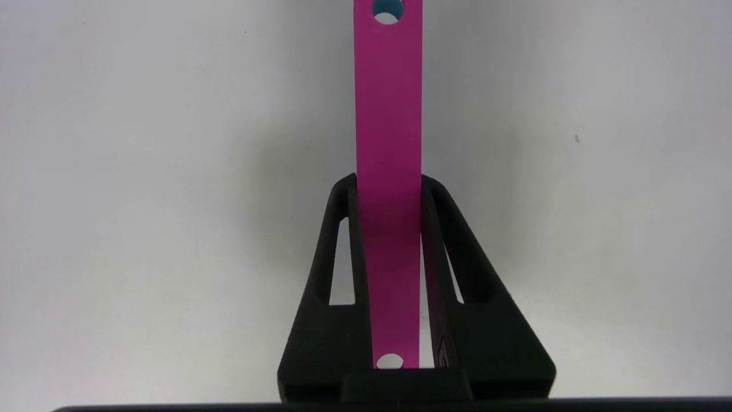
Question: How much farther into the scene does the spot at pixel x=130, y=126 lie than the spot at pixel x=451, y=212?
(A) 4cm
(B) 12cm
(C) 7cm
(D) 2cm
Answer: (A)

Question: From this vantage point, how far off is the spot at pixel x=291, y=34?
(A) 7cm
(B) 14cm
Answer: (B)

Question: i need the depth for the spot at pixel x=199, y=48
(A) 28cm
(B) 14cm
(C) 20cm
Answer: (B)

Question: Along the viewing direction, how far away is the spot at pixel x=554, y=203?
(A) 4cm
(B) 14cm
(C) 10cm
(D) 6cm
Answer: (B)

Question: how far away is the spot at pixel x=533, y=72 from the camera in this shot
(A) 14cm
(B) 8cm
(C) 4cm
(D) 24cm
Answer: (A)

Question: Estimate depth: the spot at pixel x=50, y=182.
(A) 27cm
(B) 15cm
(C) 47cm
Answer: (B)

